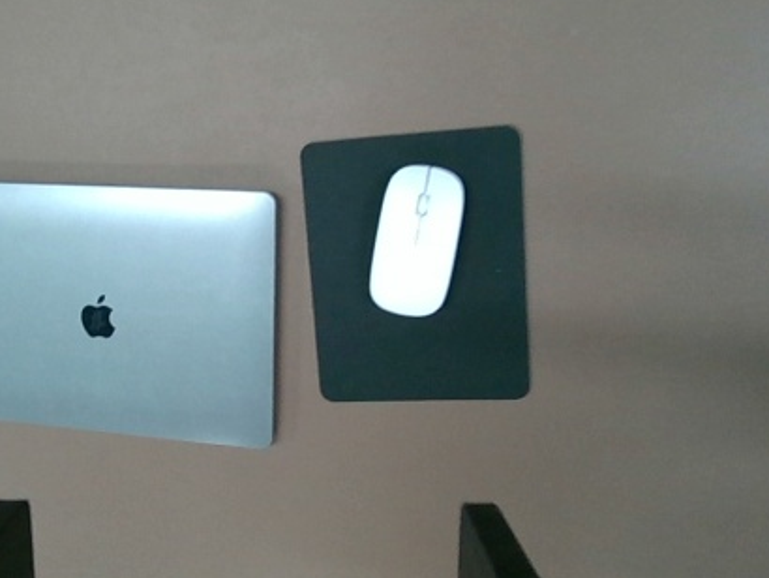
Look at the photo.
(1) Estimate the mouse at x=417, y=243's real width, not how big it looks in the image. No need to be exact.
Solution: 6 cm.
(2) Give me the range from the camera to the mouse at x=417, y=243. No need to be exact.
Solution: 53 cm.
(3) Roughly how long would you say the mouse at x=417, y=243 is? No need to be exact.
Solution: 11 cm.
